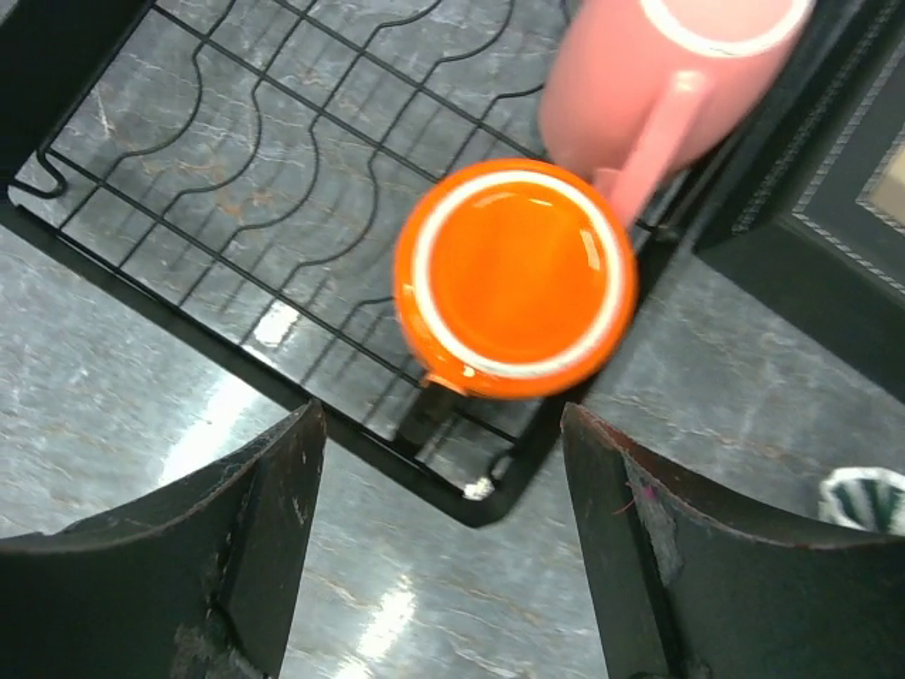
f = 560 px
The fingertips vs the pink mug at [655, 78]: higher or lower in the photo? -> Lower.
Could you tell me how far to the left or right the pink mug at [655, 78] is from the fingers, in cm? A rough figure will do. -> Right 7 centimeters.
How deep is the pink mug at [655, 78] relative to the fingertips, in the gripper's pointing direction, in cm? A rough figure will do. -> Approximately 10 centimeters.
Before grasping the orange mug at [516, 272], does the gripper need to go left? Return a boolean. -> False
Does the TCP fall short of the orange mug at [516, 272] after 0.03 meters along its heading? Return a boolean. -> True
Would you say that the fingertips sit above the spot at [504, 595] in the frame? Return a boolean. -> True.
